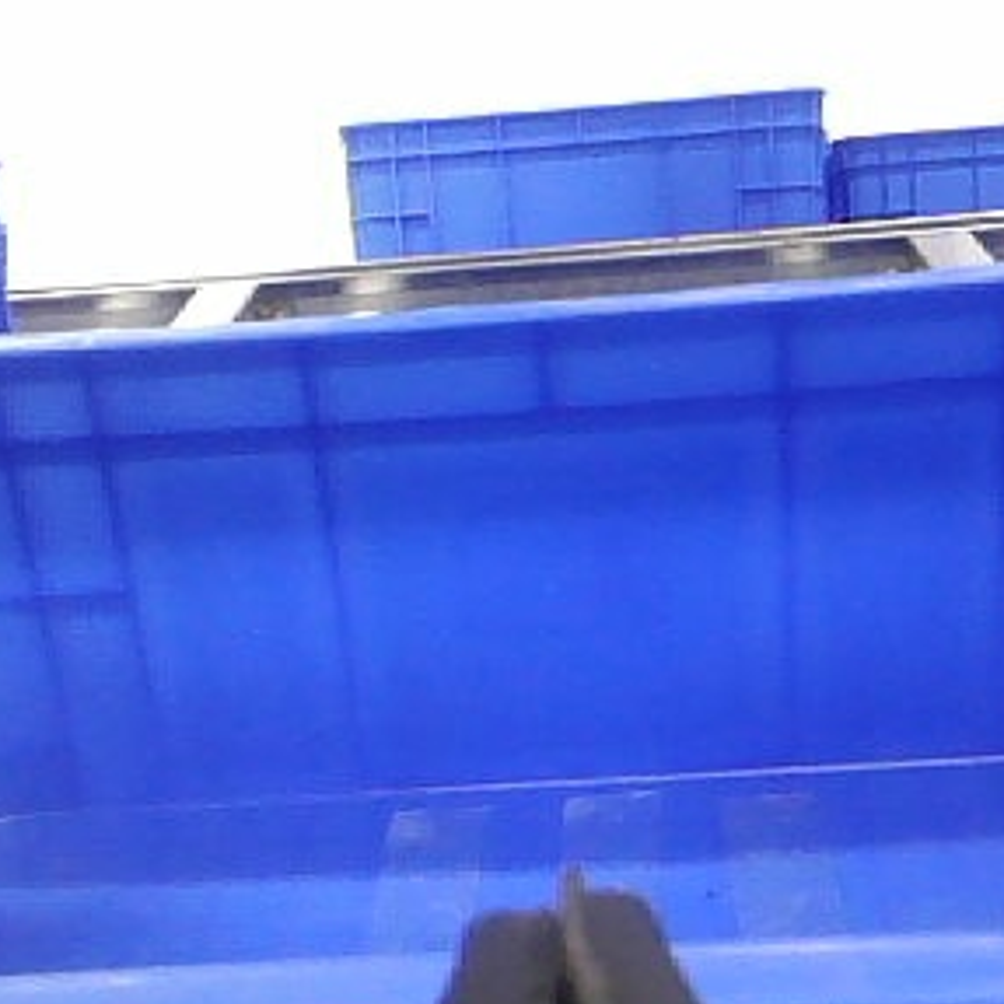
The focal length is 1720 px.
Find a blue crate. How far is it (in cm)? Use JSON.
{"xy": [736, 162], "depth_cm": 155.7}
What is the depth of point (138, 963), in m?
0.49
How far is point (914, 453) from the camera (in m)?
0.51
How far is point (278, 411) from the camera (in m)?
0.51
